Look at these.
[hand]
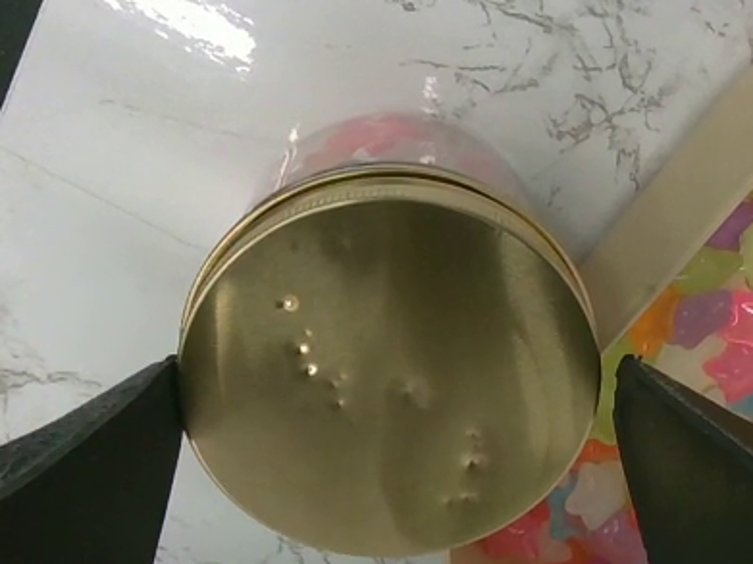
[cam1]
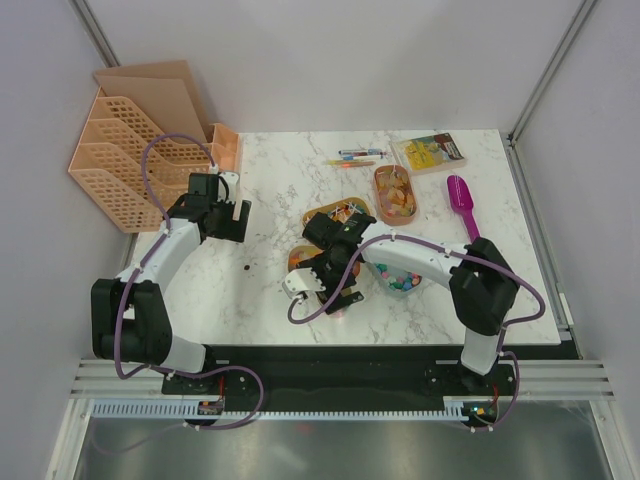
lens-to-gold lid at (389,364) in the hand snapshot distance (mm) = 136
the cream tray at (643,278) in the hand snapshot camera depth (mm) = 169
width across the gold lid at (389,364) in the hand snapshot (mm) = 77
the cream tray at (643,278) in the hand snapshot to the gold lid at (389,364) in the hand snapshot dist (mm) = 67
